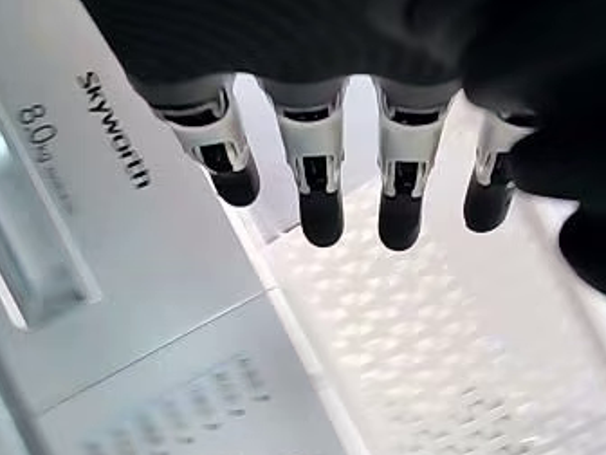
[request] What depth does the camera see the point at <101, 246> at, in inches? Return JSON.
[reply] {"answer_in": 10.1}
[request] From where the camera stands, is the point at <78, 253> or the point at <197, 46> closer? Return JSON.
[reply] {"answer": "point at <197, 46>"}
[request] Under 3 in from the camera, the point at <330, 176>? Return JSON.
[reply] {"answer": false}
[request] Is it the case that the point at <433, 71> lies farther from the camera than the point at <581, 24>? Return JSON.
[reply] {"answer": true}
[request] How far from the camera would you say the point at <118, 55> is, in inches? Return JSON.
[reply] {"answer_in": 3.4}
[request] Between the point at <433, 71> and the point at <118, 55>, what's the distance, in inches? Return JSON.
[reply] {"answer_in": 1.7}
